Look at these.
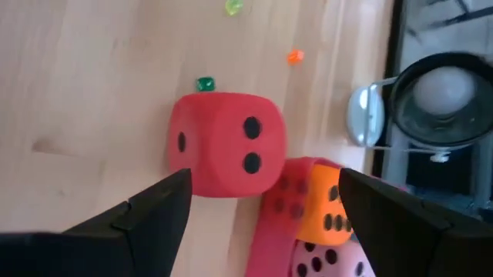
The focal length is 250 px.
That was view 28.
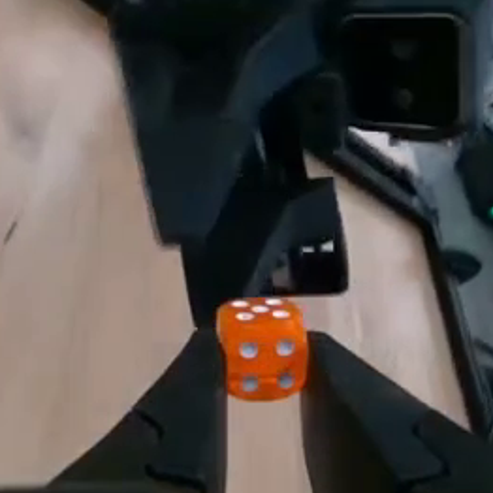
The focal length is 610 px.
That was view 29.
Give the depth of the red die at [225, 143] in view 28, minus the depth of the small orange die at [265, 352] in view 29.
3.1 inches

